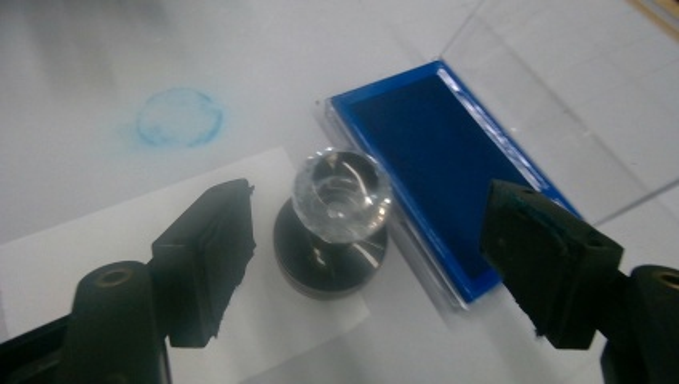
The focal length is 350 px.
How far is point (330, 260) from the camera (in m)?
0.152
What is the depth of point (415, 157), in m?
0.193
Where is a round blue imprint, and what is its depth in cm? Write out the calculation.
Position in the image: (180, 120)
Edge pixels: (138, 117), (223, 117)
Span in pixels = 223 − 138 = 85 px
Real span ≈ 4.8 cm
Depth = focal length × real span / span in pixels = 350 × 4.8 / 85 = 19.8 cm
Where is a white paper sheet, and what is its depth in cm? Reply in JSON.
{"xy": [279, 324], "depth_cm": 16.0}
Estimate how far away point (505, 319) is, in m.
0.172
